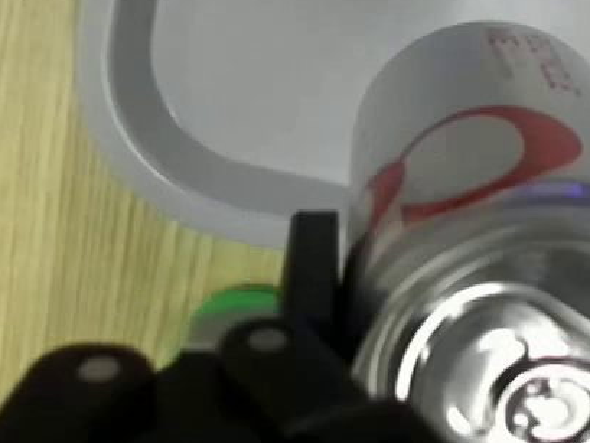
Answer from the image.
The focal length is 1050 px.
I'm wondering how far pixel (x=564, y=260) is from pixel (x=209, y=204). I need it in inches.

Close to 8.1 inches.

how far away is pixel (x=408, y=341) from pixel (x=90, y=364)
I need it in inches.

I get 1.7 inches.

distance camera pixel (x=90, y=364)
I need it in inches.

That's 4.6 inches.

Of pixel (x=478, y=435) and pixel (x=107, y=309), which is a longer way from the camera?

pixel (x=107, y=309)

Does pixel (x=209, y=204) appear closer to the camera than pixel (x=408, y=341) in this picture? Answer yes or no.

no

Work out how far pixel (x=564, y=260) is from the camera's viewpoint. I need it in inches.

That's 5.3 inches.

